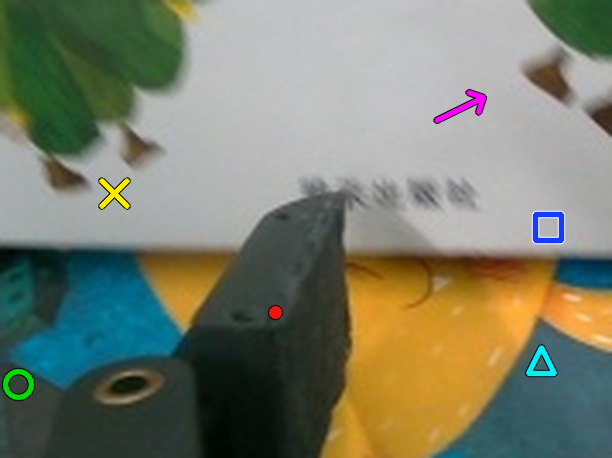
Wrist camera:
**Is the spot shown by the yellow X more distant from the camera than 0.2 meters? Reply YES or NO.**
NO

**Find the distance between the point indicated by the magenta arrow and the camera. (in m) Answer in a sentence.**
The camera depth at the point indicated by the magenta arrow is 0.102 meters.

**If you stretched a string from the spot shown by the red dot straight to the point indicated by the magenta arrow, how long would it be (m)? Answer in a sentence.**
The segment joining the spot shown by the red dot and the point indicated by the magenta arrow has a length of 0.049 meters.

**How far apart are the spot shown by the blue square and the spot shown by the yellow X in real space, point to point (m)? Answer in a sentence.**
The 3D distance between the spot shown by the blue square and the spot shown by the yellow X comes to 0.068 meters.

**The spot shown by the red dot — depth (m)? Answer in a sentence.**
In this image, the depth of the spot shown by the red dot is roughly 0.071 meters.

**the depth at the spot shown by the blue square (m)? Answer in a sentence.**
The distance from the camera to the spot shown by the blue square is 0.105 meters.

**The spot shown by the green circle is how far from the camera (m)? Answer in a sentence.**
The spot shown by the green circle sits 0.128 meters from the camera.

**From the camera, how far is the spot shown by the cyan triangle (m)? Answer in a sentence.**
From the lens, the spot shown by the cyan triangle is about 0.104 meters away.

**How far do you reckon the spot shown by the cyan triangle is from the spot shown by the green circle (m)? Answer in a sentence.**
A string stretched from the spot shown by the cyan triangle to the spot shown by the green circle would measure 0.082 meters.

